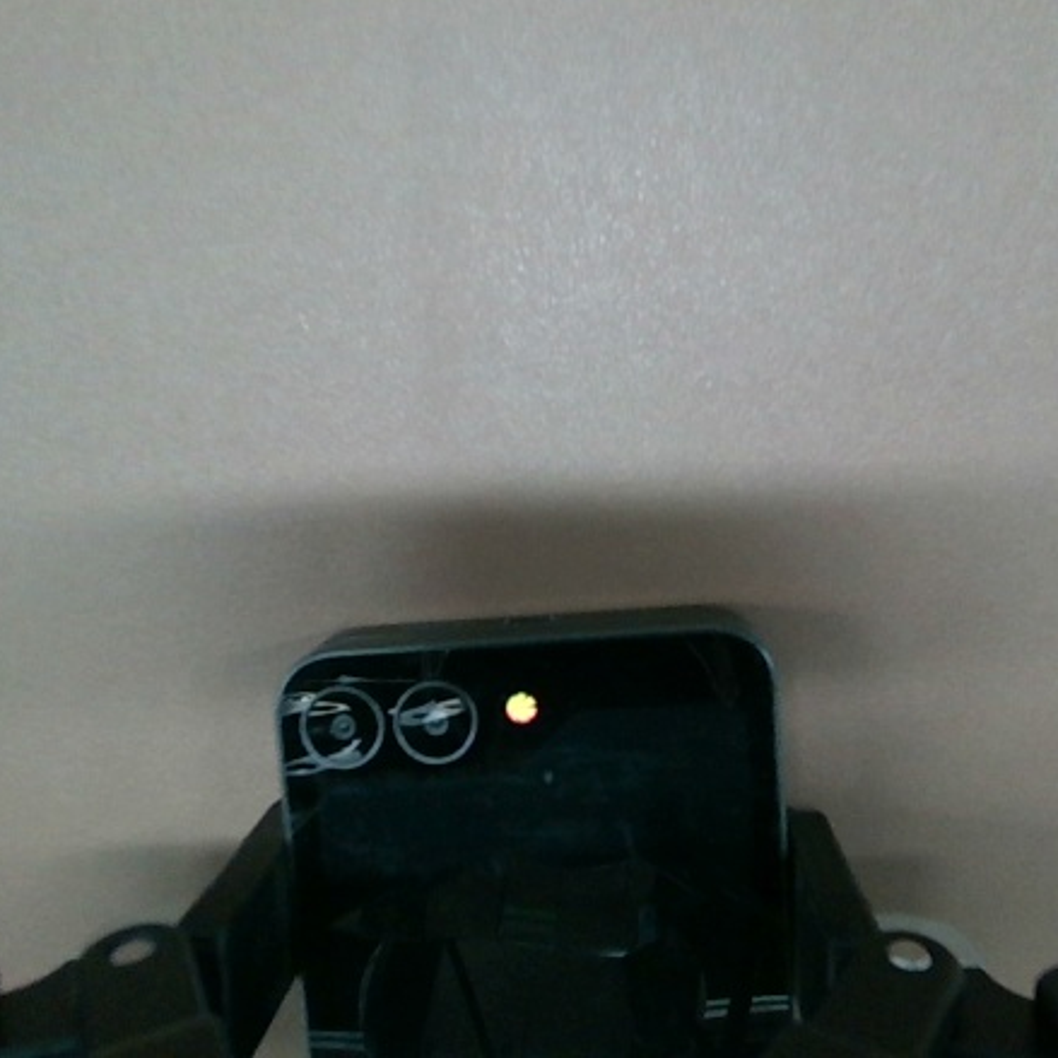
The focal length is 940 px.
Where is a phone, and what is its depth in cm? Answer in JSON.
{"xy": [538, 823], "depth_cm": 12.8}
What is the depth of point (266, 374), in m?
0.14
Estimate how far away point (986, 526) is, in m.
0.14
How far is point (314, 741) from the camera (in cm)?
12.8
